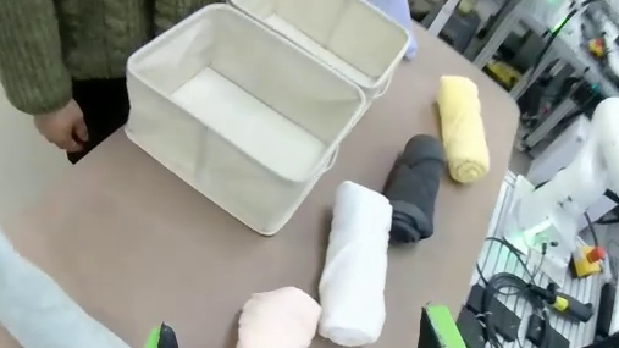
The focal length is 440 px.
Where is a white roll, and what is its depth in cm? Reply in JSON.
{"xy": [353, 281], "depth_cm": 54.1}
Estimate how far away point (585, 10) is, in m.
2.19
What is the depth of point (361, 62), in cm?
82.7
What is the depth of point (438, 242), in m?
0.70
